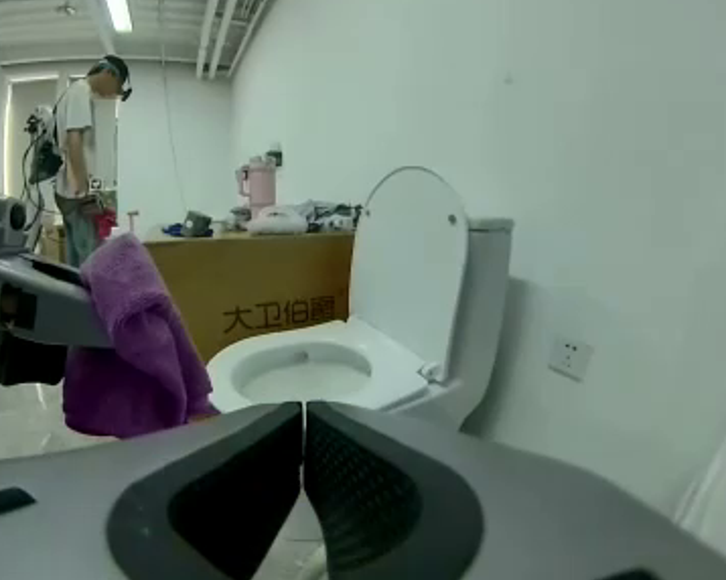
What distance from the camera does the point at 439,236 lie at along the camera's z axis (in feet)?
1.89

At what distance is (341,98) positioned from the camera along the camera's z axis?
127.8cm

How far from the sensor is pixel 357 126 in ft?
3.95

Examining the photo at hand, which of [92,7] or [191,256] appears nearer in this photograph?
[191,256]

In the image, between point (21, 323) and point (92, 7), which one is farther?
point (92, 7)

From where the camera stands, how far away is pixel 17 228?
0.382 feet

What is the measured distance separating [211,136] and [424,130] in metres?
3.81

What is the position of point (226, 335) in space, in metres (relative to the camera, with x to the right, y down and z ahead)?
(-0.369, 0.132, 0.780)

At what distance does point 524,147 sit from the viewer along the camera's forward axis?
64.3 centimetres

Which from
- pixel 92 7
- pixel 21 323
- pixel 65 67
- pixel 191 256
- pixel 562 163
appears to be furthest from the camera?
pixel 65 67

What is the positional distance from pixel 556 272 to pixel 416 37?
2.793 ft

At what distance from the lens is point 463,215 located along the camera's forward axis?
0.52 metres

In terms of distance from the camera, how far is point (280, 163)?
80.43 inches

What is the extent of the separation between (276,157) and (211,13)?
1.70m

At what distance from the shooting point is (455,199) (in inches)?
21.17

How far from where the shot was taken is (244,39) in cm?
245.2

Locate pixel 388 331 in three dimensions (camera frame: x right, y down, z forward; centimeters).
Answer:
(5.9, 9.6, 72.0)

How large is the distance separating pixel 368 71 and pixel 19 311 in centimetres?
135.8

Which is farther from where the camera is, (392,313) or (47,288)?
(392,313)

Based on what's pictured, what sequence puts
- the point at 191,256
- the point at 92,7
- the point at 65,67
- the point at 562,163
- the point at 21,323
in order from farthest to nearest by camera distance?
the point at 65,67, the point at 92,7, the point at 191,256, the point at 562,163, the point at 21,323

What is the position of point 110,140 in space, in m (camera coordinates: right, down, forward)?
(-3.280, -1.946, 2.863)

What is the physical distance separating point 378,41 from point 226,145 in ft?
11.39

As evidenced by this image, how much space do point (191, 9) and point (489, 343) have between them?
159.24 inches
